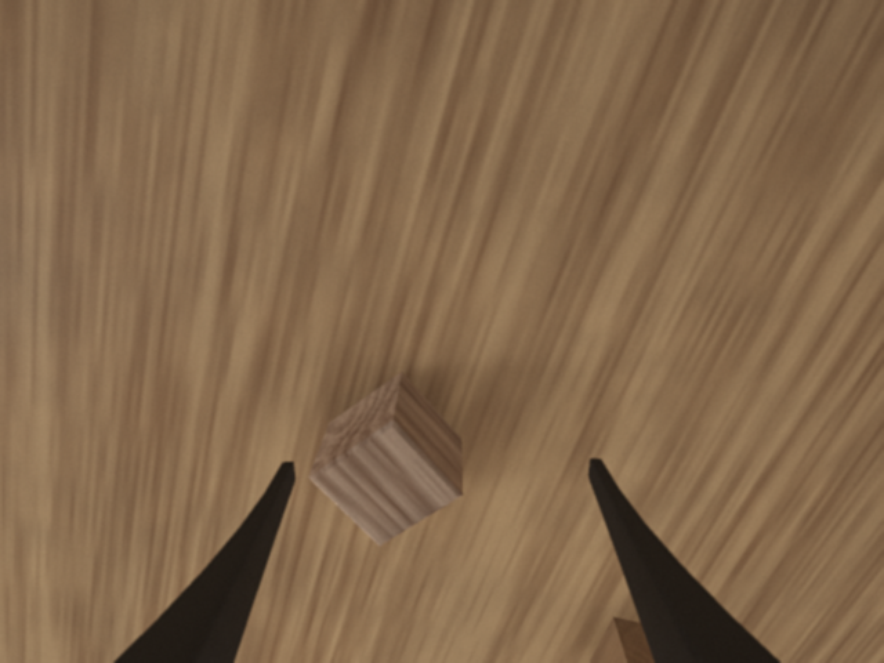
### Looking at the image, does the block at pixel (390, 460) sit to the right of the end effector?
nope

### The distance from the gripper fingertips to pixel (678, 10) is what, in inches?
roughly 5.7in

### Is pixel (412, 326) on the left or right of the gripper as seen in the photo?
left

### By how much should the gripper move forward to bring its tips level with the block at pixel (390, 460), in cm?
roughly 2.3cm

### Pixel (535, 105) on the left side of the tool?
nope

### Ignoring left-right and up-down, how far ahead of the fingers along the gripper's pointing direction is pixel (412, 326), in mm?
roughly 58mm

